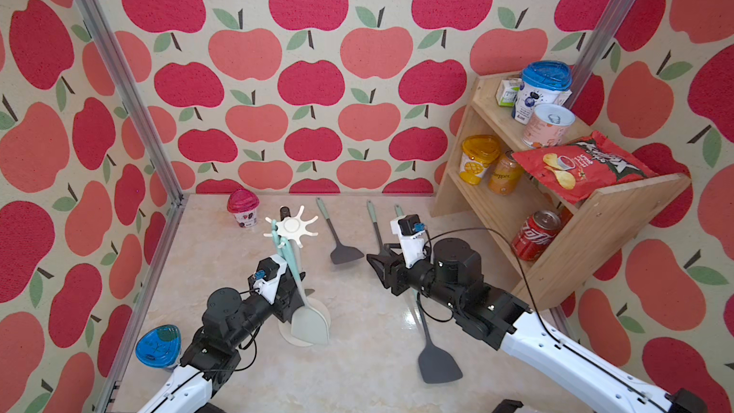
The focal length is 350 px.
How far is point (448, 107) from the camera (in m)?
1.027
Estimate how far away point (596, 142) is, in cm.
69.9
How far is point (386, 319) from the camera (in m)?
0.947
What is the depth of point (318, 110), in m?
1.033
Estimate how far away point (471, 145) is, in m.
0.913
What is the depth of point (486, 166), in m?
0.901
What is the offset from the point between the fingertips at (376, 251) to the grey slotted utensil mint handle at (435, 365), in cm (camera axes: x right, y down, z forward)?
17.1, 29.7, 14.8
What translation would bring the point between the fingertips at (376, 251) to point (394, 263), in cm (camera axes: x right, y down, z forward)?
2.0, 1.5, -8.6
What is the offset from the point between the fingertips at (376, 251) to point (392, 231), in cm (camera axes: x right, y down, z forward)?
1.6, -4.4, -9.1
